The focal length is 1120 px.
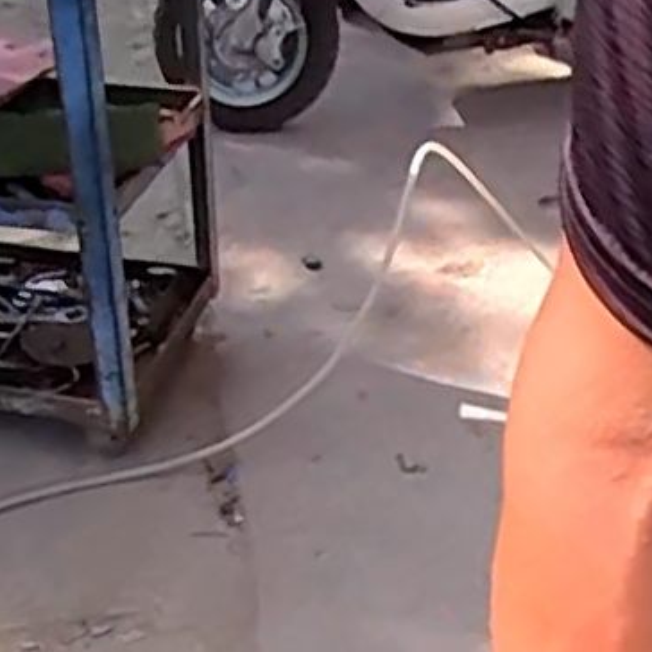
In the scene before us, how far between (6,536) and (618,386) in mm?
1201

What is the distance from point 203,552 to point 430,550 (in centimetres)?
27.5

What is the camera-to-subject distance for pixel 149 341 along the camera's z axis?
153.5 centimetres

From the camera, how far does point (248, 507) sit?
4.632ft

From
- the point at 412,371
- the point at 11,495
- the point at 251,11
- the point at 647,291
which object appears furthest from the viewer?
the point at 251,11

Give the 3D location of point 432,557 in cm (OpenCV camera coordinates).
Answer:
(12.6, 27.8, 136.0)

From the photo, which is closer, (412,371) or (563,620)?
(563,620)

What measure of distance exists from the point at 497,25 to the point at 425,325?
0.669 metres

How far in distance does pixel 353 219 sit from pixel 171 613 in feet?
2.943

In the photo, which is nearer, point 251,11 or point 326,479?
point 326,479

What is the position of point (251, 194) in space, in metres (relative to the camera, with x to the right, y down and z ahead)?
(-0.137, -0.239, 2.057)

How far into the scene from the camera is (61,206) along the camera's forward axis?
125.4cm

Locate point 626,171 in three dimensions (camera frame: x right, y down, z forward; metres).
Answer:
(0.064, -0.033, 0.256)

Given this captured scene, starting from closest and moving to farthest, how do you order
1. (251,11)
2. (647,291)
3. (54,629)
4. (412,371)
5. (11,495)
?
(647,291), (54,629), (11,495), (412,371), (251,11)

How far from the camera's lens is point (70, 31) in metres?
1.104

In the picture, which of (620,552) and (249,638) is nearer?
(620,552)

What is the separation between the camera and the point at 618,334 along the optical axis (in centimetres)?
27.3

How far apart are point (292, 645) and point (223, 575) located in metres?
0.129

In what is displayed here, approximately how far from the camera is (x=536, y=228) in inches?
75.16

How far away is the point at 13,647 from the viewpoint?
1224 millimetres

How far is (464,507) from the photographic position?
1423 mm

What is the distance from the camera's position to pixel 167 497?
56.31 inches

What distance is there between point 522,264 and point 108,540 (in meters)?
0.825
